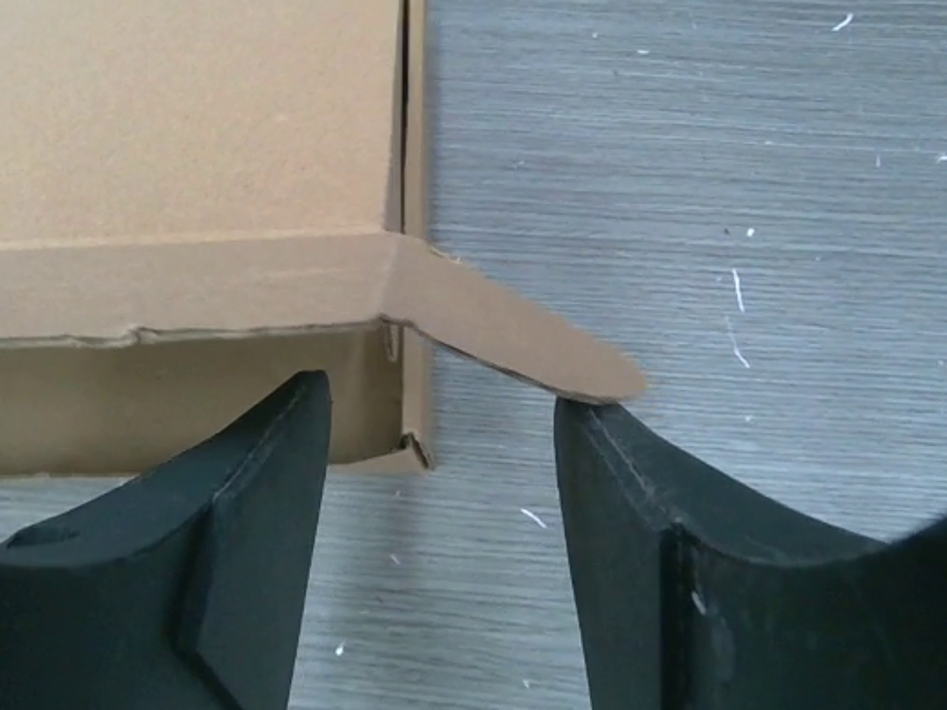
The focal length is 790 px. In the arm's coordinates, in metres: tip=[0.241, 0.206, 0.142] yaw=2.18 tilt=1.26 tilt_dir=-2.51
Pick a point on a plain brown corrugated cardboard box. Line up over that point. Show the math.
Plain brown corrugated cardboard box: pixel (57, 177)
Spot straight below the gripper: (437, 392)
Error right in the picture ≈ -0.087 m
Error up in the picture ≈ 0.052 m
Picture right, in the arm's axes = (cos(yaw), sin(yaw)) = (cos(2.18), sin(2.18)) = (-0.572, 0.820)
Picture up, in the arm's axes = (-sin(yaw), cos(yaw)) = (-0.820, -0.572)
Move = error right × picture right + error up × picture up = -0.087 × (-0.572, 0.820) + 0.052 × (-0.820, -0.572) = (0.007, -0.101) m
New position = tip + move = (0.241, 0.206) + (0.007, -0.101) = (0.248, 0.105) m
Distance to move = √(0.007² + (-0.101)²) = 0.101 m
Lined up before the move (within 0.02 m)? 0.101 ≥ 0.02, so no
